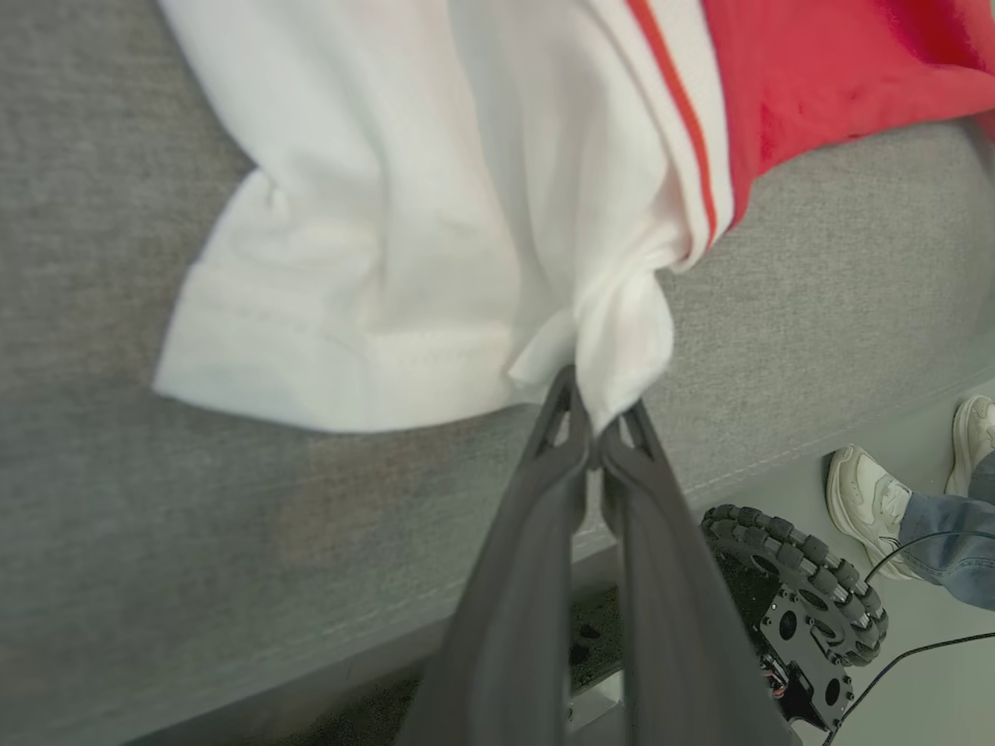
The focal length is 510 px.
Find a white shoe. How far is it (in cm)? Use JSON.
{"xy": [865, 493], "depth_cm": 69.0}
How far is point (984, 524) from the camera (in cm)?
63.3
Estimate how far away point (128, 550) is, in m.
0.078
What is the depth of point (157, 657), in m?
0.084
